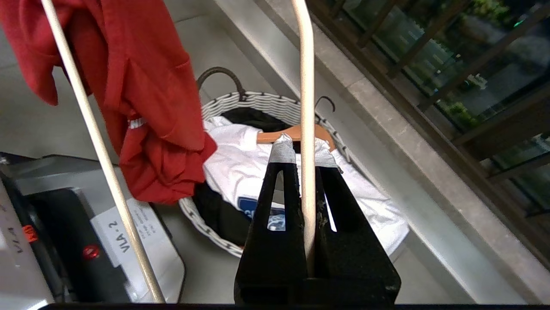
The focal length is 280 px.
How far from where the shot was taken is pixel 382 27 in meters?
0.75

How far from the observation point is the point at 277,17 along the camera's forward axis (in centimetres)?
85.5

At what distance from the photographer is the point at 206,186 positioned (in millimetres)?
535

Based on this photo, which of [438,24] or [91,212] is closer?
[91,212]

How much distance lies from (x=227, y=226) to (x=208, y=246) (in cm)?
19.6

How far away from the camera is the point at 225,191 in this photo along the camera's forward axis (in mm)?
509

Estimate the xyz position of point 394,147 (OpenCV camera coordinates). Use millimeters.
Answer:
(326, -28, 764)

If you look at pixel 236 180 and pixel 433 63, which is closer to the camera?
pixel 236 180

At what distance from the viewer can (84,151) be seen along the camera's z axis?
83.2 cm

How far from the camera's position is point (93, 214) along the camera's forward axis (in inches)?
19.90

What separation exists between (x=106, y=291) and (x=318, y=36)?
80.9cm

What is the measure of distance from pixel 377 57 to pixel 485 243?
562 mm

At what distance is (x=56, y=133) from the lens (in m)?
0.84

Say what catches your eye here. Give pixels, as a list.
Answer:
- wire (306, 86)

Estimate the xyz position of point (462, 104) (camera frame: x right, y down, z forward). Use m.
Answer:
(0.477, -0.137, 0.704)

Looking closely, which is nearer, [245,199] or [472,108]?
[245,199]

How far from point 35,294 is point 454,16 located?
85.2 centimetres

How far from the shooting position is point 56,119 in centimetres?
86.5
